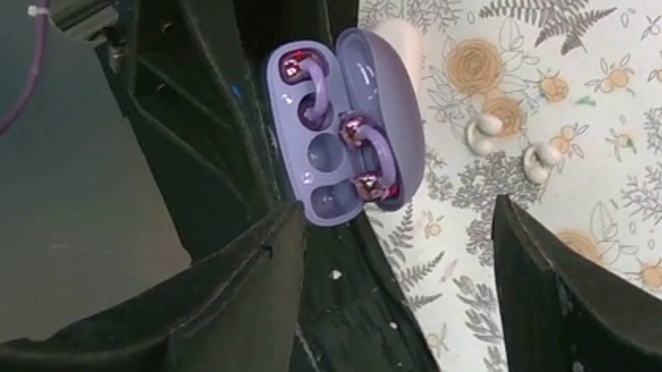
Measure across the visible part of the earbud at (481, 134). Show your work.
Physical size ≈ 2.7 cm
Opposite edges: (474, 151), (490, 115)
Apparent size = √((490 − 474)² + (151 − 115)²) = 39 px
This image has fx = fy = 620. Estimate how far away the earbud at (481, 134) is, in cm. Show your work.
Distance from the camera = focal length × physical size / apparent size = 620 × 2.7 / 39 = 42.9 cm
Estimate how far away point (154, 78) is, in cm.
23.0
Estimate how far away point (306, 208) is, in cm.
20.5
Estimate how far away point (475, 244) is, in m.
0.42
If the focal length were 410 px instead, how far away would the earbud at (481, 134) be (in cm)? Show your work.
Distance from the camera = focal length × physical size / apparent size = 410 × 2.7 / 39 = 28.4 cm
